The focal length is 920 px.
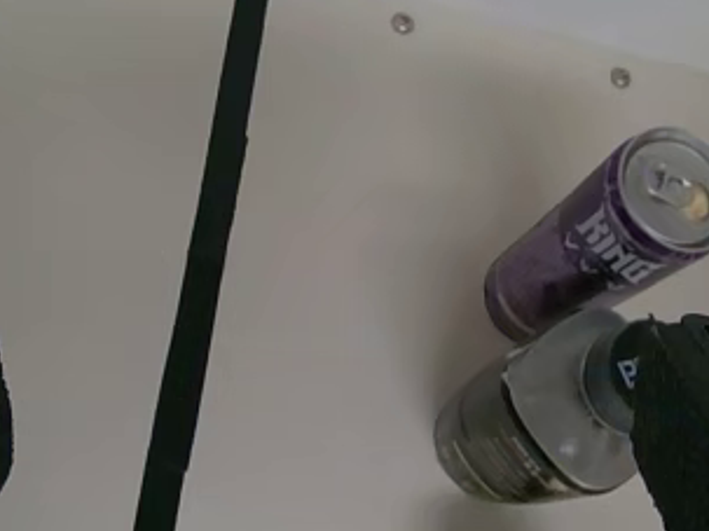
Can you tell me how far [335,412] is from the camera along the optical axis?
459 millimetres

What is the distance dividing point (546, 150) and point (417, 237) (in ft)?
0.328

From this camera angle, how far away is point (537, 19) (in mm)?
557

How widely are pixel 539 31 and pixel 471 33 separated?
0.046 meters

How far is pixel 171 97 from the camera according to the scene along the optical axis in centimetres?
49.6

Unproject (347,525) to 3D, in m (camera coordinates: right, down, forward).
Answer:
(-0.003, 0.126, 0.442)

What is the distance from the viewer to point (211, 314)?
0.462 meters

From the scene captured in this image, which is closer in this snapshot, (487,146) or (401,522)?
(401,522)

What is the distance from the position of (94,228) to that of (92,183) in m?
0.024

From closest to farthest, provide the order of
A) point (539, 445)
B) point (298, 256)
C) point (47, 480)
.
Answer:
point (539, 445), point (47, 480), point (298, 256)

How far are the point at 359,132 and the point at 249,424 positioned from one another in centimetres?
17.3

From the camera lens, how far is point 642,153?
366 millimetres

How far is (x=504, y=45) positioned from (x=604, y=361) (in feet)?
0.940

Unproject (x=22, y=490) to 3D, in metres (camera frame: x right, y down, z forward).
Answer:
(-0.150, 0.101, 0.416)

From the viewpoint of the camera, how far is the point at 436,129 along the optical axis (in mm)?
525

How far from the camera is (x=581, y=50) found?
56.6 cm

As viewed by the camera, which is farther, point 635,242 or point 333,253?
point 333,253

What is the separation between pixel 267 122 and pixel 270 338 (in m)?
0.120

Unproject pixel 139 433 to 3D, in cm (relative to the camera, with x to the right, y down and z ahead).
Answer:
(-10.1, 8.0, 43.6)

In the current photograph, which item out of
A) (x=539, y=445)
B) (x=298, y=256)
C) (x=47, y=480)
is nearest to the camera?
(x=539, y=445)

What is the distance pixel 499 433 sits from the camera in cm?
37.6

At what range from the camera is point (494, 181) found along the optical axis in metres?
0.522

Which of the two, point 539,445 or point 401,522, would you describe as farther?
point 401,522
